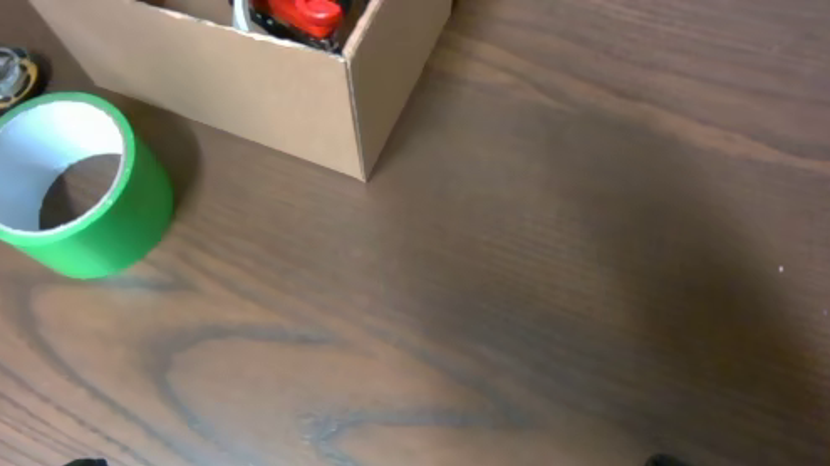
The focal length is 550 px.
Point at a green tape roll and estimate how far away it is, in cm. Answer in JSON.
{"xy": [67, 126], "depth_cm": 30.3}
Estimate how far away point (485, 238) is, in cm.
29.9
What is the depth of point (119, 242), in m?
0.286
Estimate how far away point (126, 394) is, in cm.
28.4
